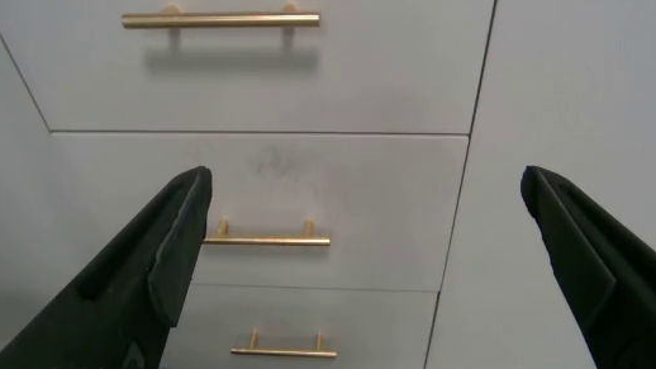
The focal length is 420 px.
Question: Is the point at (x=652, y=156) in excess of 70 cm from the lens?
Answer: No

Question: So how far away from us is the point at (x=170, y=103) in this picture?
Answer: Around 0.373 m

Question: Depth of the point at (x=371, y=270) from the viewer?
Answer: Around 0.494 m

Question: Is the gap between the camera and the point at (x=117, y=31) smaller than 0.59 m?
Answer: Yes

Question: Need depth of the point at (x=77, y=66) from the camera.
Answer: Around 0.357 m

